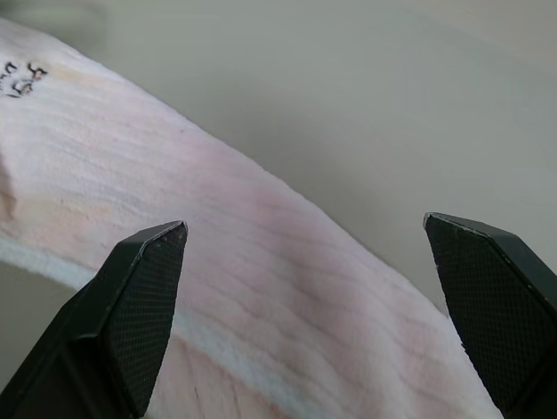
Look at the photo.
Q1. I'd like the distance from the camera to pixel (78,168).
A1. 18.3 cm

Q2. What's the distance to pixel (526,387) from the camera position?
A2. 6.4 cm

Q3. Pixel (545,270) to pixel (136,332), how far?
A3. 7.9 cm

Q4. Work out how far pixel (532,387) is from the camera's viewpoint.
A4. 6.2 cm

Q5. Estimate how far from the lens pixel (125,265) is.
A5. 6.9 cm

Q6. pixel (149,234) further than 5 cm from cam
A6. yep

